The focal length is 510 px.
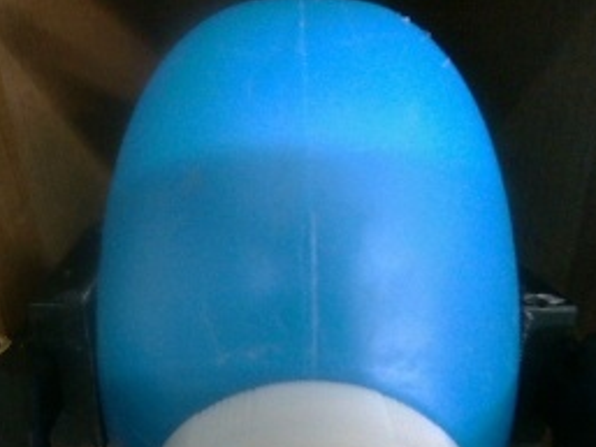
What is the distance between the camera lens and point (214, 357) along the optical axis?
6.4cm

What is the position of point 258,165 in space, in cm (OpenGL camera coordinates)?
(-0.5, 0.8, -6.6)

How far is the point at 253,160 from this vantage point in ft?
0.217

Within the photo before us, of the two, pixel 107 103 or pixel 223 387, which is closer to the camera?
pixel 223 387

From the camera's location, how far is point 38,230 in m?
0.069

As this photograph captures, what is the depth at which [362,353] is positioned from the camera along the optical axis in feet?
0.214

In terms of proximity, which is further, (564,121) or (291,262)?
(564,121)

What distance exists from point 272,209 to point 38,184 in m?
0.043

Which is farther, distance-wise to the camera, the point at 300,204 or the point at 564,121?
the point at 564,121

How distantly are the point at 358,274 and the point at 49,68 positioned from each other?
0.219 feet

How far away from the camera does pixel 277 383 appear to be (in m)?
0.064

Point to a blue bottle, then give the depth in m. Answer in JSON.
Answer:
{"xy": [309, 260], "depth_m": 0.065}

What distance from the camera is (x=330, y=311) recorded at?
65 mm

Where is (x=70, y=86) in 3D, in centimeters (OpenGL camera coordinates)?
(-4.5, 2.7, -9.6)

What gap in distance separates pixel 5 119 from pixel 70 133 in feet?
0.044

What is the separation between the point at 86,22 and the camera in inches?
4.27

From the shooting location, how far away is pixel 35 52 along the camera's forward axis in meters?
0.082

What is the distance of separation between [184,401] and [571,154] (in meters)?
0.078
